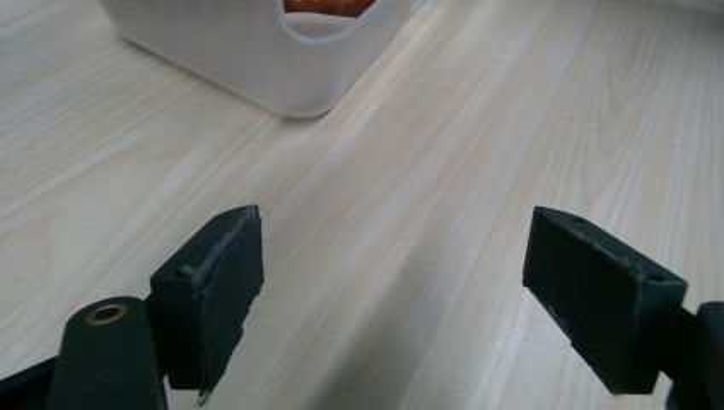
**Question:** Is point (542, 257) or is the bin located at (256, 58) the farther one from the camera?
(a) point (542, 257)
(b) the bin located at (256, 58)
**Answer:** (b) the bin located at (256, 58)

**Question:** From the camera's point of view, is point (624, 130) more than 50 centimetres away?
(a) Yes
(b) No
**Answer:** (b) No

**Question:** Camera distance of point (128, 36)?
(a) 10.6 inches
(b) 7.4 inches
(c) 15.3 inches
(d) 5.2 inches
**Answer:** (b) 7.4 inches

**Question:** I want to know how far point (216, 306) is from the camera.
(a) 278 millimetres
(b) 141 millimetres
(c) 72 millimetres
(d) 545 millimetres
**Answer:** (c) 72 millimetres

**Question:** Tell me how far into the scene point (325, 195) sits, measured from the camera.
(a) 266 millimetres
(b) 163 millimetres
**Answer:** (b) 163 millimetres

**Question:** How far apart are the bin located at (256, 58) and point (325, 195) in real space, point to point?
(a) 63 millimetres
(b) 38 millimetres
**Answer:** (a) 63 millimetres

